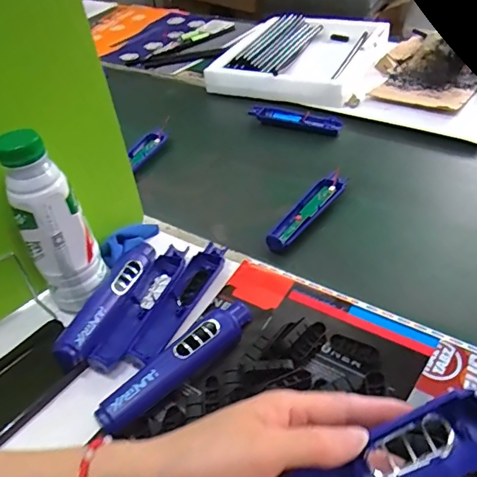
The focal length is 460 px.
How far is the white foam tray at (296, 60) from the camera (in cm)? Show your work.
Edge pixels: (205, 88), (388, 23)
True span ~ 42.4 cm
Apparent span = sqrt((388 - 205)**2 + (88 - 23)**2) = 194 px
Distance from the camera = focal length * true span / apparent span = 460 * 42.4 / 194 = 100.5 cm
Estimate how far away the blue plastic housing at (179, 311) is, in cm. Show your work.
Edge pixels: (217, 247), (132, 364)
True span ~ 15.6 cm
Apparent span = sqrt((217 - 132)**2 + (364 - 247)**2) = 145 px
Distance from the camera = focal length * true span / apparent span = 460 * 15.6 / 145 = 49.5 cm
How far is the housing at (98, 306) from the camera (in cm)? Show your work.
Edge pixels: (151, 246), (60, 364)
True span ~ 16.2 cm
Apparent span = sqrt((151 - 60)**2 + (364 - 246)**2) = 149 px
Distance from the camera = focal length * true span / apparent span = 460 * 16.2 / 149 = 50.0 cm
